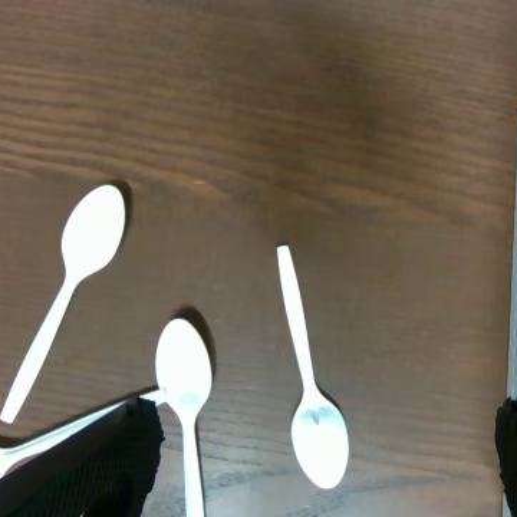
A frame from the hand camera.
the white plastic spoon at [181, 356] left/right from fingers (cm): 9 left
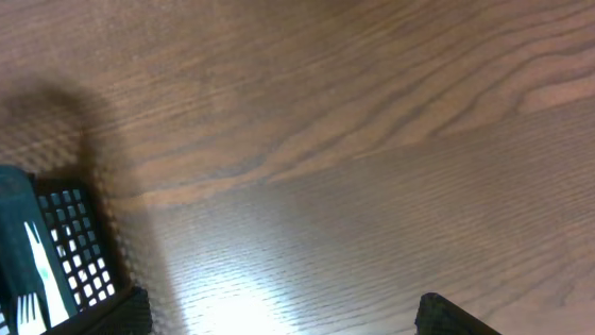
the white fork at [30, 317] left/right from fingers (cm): 23 left
